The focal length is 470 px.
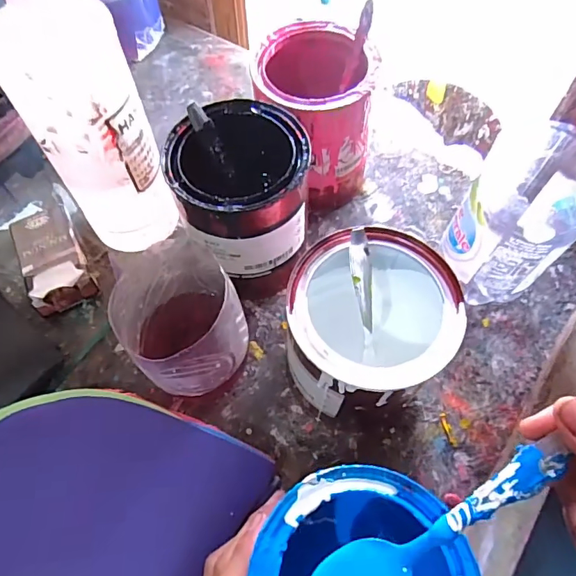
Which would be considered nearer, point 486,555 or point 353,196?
point 486,555

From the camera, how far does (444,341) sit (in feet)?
0.926

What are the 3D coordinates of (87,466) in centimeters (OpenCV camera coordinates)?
(-15.7, 13.9, 36.6)

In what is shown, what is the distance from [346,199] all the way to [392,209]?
0.049 metres

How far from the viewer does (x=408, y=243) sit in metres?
0.310

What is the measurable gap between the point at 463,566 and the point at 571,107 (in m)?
0.442

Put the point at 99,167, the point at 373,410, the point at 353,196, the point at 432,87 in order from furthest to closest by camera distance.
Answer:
the point at 432,87 > the point at 353,196 > the point at 373,410 > the point at 99,167

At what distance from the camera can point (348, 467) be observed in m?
0.248

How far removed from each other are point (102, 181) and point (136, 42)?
29.5 cm

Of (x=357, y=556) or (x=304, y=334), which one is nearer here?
(x=357, y=556)

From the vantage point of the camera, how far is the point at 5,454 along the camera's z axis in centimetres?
35.4

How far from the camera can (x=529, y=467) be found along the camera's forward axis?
219 mm

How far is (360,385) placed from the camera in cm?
27.4

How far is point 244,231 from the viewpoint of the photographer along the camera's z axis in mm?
360

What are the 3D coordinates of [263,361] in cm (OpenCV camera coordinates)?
(-2.2, 6.5, 41.5)

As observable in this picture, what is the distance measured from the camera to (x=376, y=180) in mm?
506

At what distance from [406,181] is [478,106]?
65.2cm

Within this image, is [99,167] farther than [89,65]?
Yes

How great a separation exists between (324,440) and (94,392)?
189 millimetres

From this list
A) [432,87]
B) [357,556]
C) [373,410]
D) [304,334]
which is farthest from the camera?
[432,87]

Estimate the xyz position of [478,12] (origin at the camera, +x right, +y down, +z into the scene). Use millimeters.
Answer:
(372, -537, 912)

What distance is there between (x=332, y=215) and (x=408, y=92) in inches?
28.30

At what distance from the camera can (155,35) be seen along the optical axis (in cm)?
58.8
